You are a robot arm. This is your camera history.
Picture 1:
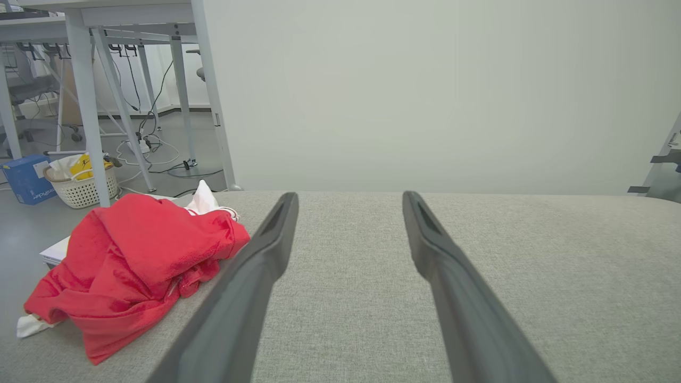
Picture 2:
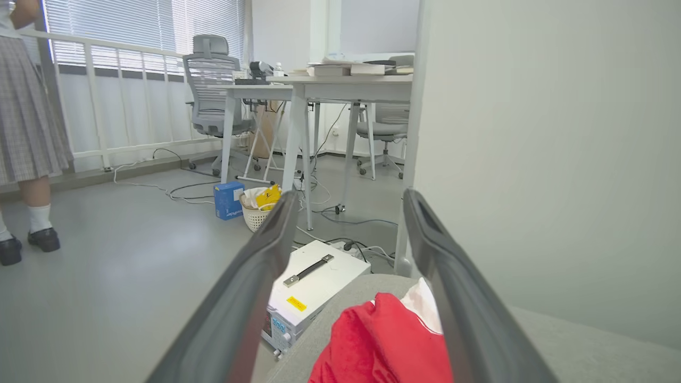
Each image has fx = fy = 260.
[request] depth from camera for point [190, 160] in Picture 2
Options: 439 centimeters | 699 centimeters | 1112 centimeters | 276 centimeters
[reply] 276 centimeters
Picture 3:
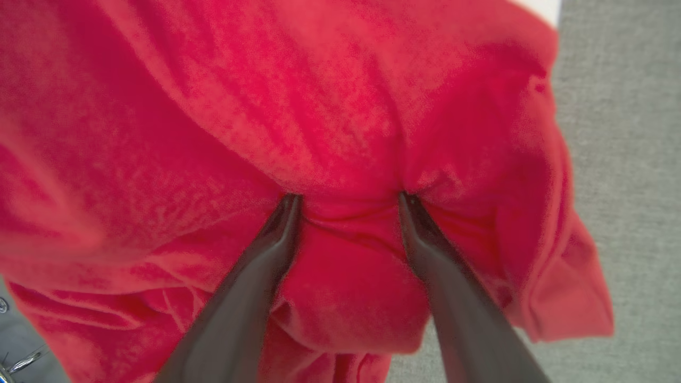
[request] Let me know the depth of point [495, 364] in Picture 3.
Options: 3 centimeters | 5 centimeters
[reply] 5 centimeters
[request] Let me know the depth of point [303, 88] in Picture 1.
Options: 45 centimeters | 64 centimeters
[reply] 64 centimeters
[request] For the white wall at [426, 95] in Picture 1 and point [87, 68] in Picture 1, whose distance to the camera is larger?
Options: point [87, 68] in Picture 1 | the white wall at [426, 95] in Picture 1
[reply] point [87, 68] in Picture 1
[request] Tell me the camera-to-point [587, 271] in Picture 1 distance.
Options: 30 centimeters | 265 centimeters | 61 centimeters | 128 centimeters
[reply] 30 centimeters
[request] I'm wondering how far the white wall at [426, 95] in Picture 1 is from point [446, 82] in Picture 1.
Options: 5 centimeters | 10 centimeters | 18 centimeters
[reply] 5 centimeters
